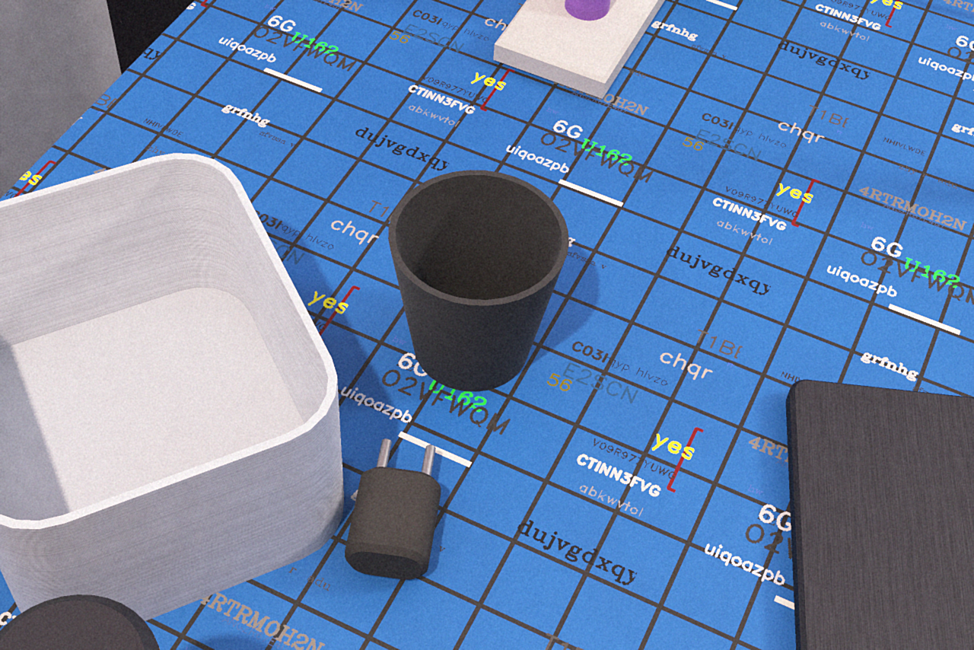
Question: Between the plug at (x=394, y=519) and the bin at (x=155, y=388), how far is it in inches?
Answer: 5.3

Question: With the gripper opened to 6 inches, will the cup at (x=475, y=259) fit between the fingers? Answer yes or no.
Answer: Yes

